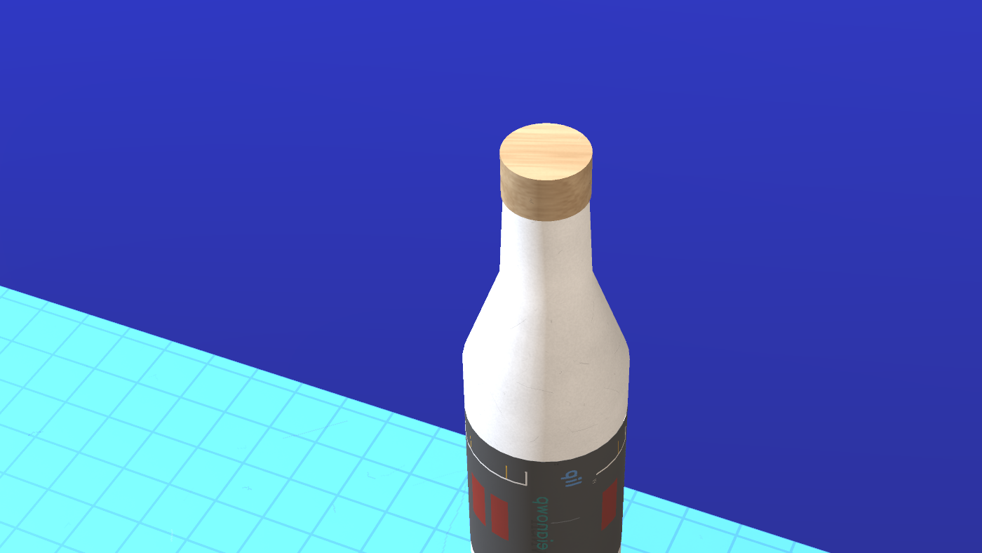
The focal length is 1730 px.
Operator: Between point 520,531 and the bottle seen at 546,366, what's the distance?
[1] 82 mm [2] 133 mm
Robot: [1]
Operator: What's the depth to the bottle seen at 546,366?
[1] 592 mm [2] 883 mm
Robot: [1]
Operator: Point 548,460 — depth?
[1] 1076 mm [2] 614 mm
Robot: [2]
Operator: I'm trying to figure out if point 882,446 or point 520,531 is closer to the camera. Which?
[1] point 882,446 [2] point 520,531
Robot: [2]
Operator: In this image, is point 694,552 over 400 mm away from the camera?
[1] Yes [2] No
Robot: [1]
Operator: Give me the range from the camera to point 917,416.
[1] 1136 mm [2] 2403 mm
Robot: [1]
Operator: From the camera, how far is point 774,349?
[1] 2142 mm [2] 620 mm [3] 333 mm [4] 1152 mm
Robot: [4]
